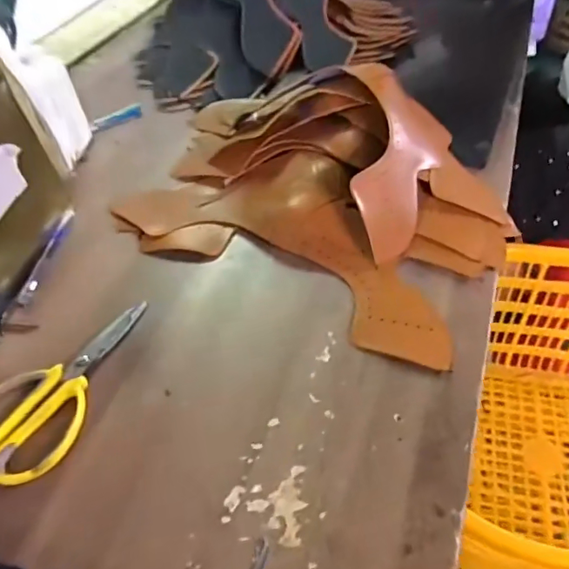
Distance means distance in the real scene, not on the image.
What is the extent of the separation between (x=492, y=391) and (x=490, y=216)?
0.51 meters

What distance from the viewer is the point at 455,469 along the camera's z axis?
37.2 cm

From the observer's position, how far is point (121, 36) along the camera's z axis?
2.967ft

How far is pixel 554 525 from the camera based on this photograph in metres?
0.76

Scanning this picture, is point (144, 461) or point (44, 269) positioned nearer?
point (144, 461)

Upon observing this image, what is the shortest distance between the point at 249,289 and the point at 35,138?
0.28 m

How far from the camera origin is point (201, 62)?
77.7 cm

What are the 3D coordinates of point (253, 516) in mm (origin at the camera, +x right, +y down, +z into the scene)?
(-22, 172, 370)

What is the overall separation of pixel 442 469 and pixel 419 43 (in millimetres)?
1107

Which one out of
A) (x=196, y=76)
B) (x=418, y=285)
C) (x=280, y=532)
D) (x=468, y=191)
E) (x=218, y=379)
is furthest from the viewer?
(x=196, y=76)

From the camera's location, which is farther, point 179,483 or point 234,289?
point 234,289

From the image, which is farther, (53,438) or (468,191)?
(468,191)

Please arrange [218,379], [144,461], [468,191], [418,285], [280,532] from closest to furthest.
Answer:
[280,532], [144,461], [218,379], [418,285], [468,191]

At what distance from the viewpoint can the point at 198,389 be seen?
0.44m

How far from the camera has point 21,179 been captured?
0.54m

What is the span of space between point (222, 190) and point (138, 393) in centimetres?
26.9

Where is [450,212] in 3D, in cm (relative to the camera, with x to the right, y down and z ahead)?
(18.7, -8.1, 54.1)

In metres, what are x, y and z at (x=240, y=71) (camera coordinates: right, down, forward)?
(-0.067, -0.333, 0.784)

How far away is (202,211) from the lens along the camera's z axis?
0.58 m

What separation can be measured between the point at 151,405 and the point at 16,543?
12.9 cm

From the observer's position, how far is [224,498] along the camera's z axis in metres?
0.38

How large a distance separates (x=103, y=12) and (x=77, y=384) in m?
0.84

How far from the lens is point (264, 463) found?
0.39m
